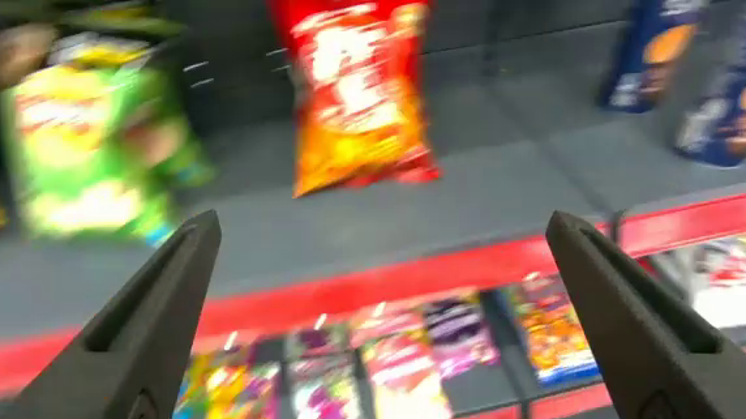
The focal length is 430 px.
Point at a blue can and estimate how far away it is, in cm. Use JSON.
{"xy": [663, 21], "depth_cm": 44.6}
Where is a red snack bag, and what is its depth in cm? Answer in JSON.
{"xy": [352, 38], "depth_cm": 39.3}
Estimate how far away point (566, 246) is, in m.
0.12
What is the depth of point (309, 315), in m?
0.37
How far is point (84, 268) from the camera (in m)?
0.41
